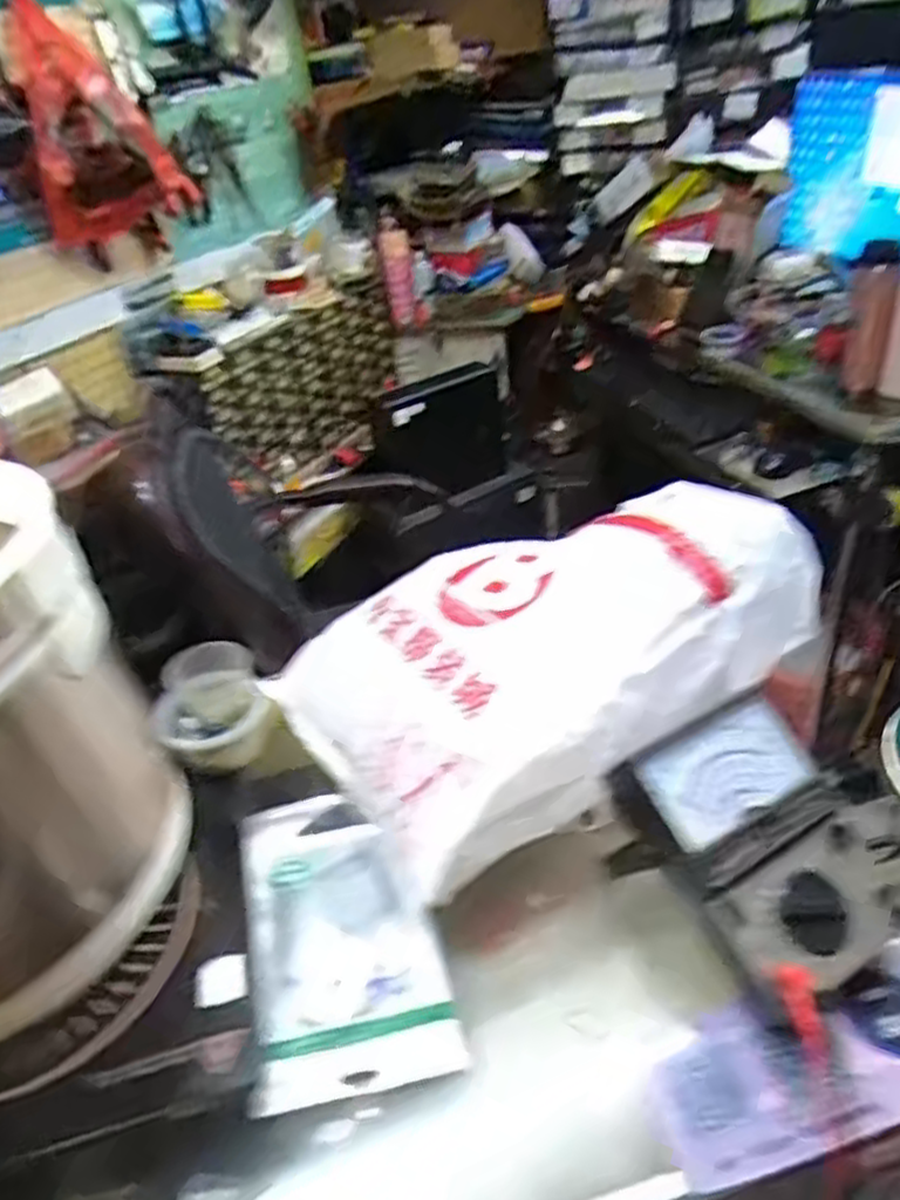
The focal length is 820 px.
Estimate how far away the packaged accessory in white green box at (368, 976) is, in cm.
54.3
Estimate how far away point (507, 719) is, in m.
0.577
